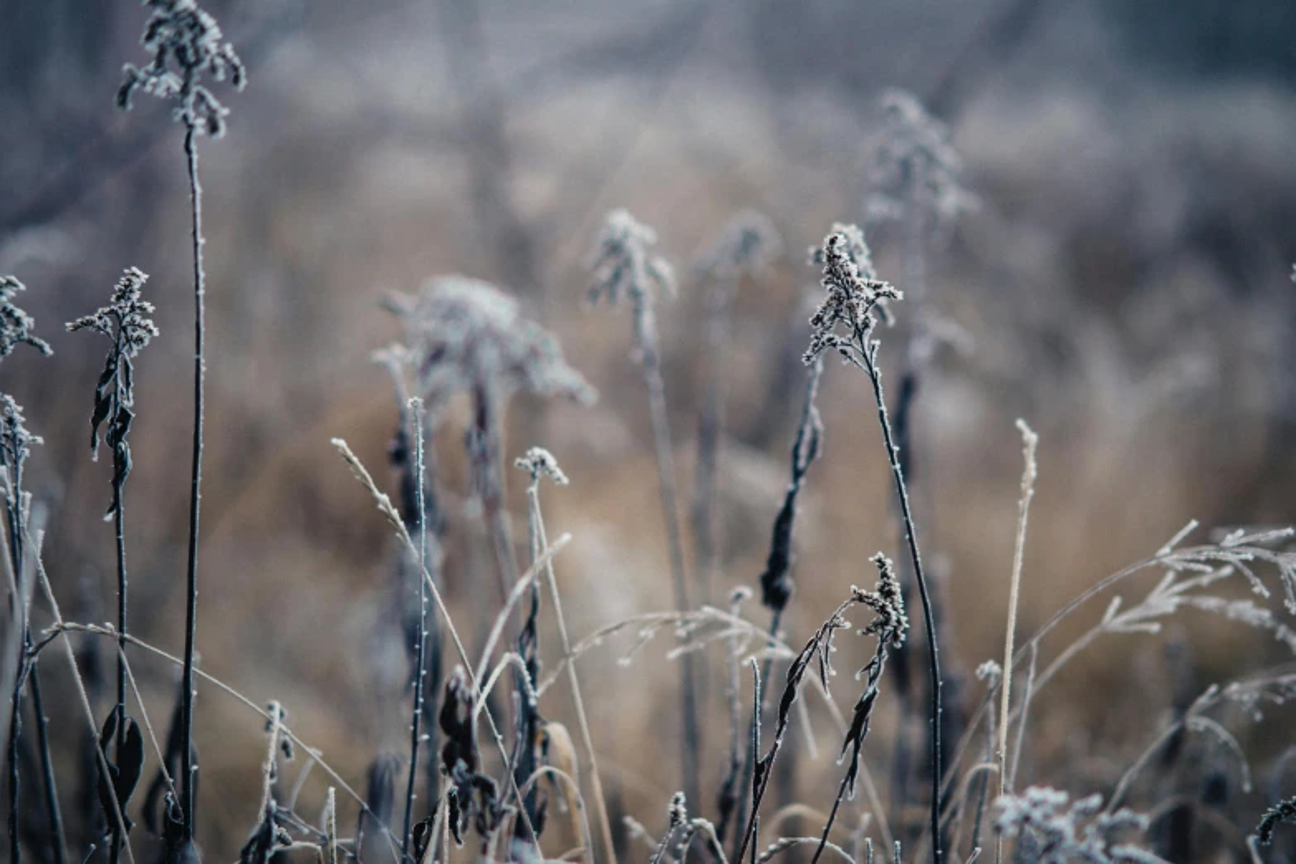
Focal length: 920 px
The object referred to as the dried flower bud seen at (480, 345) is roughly 16 centimetres long.
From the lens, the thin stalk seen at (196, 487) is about 52 centimetres away.
